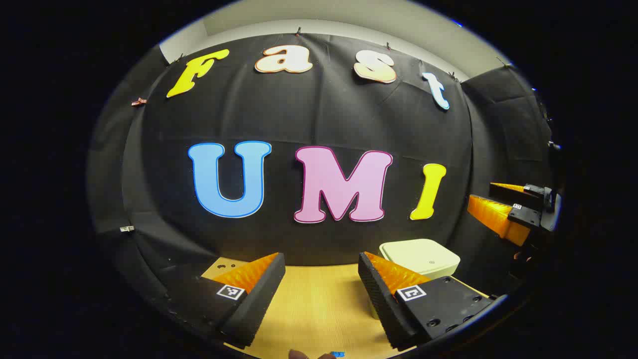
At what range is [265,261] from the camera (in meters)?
0.124

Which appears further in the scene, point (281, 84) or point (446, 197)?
point (446, 197)

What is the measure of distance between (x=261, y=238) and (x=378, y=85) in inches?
32.63

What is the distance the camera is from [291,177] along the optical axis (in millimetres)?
514

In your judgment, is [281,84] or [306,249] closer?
[281,84]

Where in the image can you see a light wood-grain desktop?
(319,309)

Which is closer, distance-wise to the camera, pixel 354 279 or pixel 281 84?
pixel 281 84

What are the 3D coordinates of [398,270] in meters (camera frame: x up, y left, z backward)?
(-0.079, -0.063, -0.099)

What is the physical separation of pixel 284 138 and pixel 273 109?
12.3 centimetres

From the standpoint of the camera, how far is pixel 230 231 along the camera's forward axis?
1.737 ft

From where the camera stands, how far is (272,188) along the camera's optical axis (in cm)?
51.2

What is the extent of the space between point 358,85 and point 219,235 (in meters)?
0.867

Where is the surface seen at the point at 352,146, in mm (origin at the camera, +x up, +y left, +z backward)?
(144, -110, -524)

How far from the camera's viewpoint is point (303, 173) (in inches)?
20.36

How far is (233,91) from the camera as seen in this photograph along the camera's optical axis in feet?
1.393

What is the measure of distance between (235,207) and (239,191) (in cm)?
6.9

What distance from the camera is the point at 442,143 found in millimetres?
547

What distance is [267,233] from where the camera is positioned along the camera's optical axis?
1.810ft
